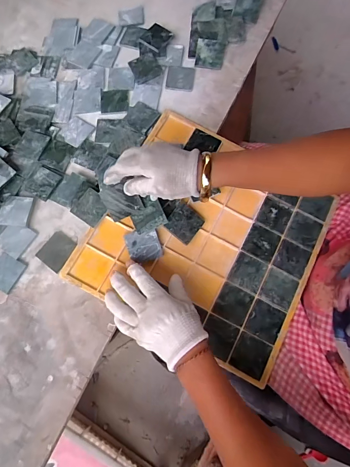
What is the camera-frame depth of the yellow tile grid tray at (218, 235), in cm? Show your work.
Edges: (78, 243), (279, 353)
Physical span parallel to the image plane ≈ 35.1 cm
Apparent span = √((279 - 78)² + (353 - 243)²) = 229 px
Focal length ≈ 310 px
Depth = focal length × physical span / apparent span = 310 × 35.1 / 229 = 47.5 cm
